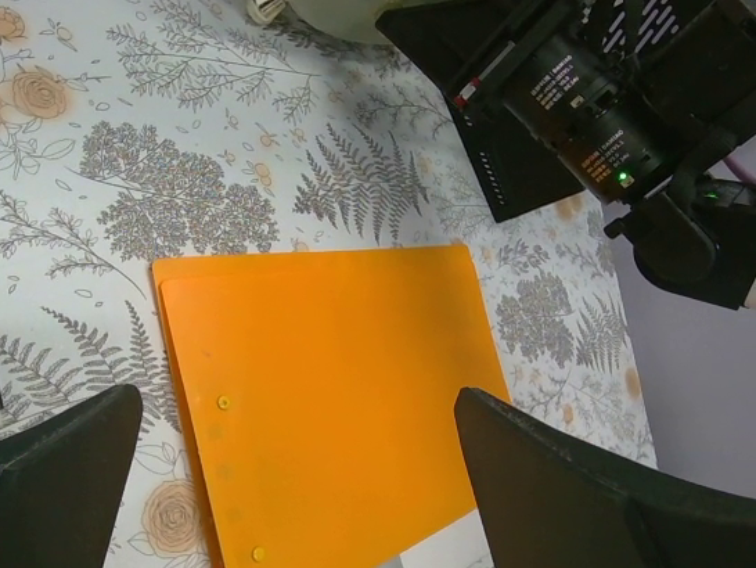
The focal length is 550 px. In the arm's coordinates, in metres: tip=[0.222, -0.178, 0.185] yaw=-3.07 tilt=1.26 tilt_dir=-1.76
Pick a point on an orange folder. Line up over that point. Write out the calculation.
Orange folder: at (320, 365)
Spot straight below the gripper: (99, 440)
Error right in the image: about 0.139 m
Error up in the image: about 0.059 m
Image right, in the arm's axes = (cos(yaw), sin(yaw)) = (cos(-3.07), sin(-3.07)) = (-0.997, -0.072)
Image up, in the arm's axes = (-sin(yaw), cos(yaw)) = (0.072, -0.997)
Move = error right * image right + error up * image up = 0.139 * (-0.997, -0.072) + 0.059 * (0.072, -0.997) = (-0.134, -0.069) m
Goal = tip + move = (0.222, -0.178) + (-0.134, -0.069) = (0.088, -0.247) m
Length of the move = sqrt((-0.134)^2 + (-0.069)^2) = 0.151 m
Lined up to begin with (within 0.02 m)? 0.151 >= 0.02, so no
